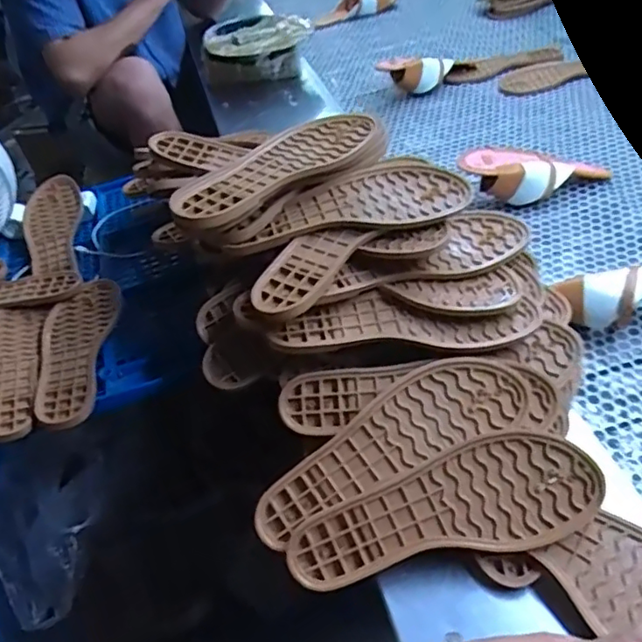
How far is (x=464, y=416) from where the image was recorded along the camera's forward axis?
49.7cm

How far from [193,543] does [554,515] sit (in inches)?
28.93

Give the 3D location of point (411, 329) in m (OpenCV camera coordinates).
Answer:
(0.083, 0.008, 0.540)

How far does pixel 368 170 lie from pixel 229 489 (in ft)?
2.169

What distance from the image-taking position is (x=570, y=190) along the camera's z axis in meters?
0.824

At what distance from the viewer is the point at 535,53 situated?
1.124 metres

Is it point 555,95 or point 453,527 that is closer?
point 453,527

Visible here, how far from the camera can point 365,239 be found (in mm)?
561

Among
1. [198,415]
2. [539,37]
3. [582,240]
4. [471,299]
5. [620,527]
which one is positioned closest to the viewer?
[620,527]

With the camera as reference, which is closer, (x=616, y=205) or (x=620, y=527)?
(x=620, y=527)

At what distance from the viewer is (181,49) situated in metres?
1.431

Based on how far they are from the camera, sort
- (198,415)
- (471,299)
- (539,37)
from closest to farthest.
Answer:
1. (471,299)
2. (198,415)
3. (539,37)

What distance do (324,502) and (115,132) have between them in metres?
1.049

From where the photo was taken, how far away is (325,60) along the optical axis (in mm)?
1240

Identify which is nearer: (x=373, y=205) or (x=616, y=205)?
(x=373, y=205)

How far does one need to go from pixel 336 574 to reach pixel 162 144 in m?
0.473

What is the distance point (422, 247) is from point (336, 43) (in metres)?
0.913

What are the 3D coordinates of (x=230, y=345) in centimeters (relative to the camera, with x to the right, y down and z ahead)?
(-9.0, 2.5, 59.0)

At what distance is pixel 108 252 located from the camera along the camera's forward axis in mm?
842

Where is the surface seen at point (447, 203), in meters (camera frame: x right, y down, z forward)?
(0.121, -0.112, 0.565)

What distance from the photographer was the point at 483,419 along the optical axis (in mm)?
493

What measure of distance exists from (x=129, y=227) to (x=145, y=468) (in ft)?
1.293

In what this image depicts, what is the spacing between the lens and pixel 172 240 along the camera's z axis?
2.258 feet
